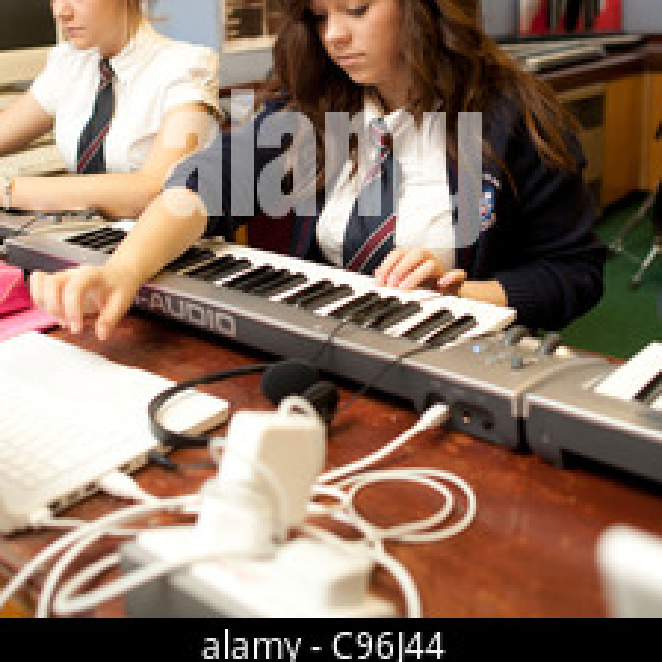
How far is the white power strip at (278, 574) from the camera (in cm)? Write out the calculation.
Edges: (124, 571), (373, 571)
Physical span ≈ 16.5 cm
Span in the image = 373 − 124 = 249 px
Focal length ≈ 920 px
Distance from the camera = focal length × physical span ÷ span in the image = 920 × 16.5 ÷ 249 = 61.0 cm
